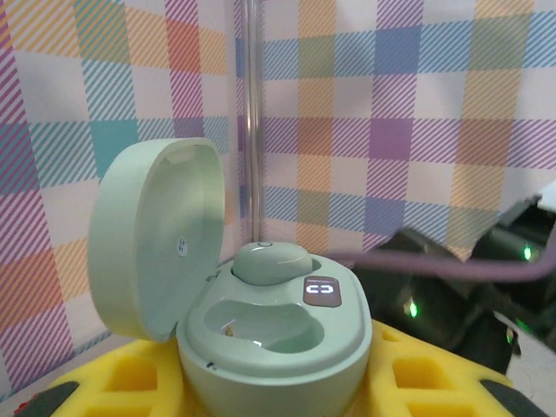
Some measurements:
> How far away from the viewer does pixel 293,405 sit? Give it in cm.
5.6
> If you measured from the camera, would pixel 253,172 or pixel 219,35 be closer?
pixel 219,35
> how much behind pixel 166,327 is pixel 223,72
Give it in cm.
72.7
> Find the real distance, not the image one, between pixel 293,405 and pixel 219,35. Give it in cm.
83.0
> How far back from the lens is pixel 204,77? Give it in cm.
74.1
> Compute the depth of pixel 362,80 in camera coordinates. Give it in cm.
76.0
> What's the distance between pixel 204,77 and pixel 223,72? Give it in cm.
6.8
